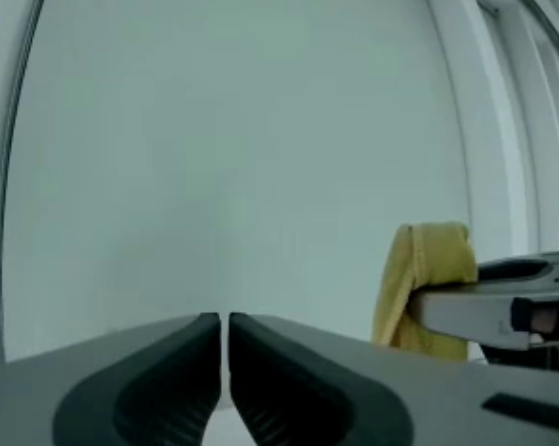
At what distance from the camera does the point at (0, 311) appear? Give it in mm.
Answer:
About 412 millimeters
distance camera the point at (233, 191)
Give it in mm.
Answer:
About 647 millimeters
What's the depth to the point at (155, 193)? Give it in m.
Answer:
About 0.560 meters
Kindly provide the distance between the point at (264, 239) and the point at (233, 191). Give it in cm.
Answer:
About 13.4 centimeters
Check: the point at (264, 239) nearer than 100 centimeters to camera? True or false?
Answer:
True
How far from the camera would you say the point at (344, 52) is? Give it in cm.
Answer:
About 83.1 centimeters
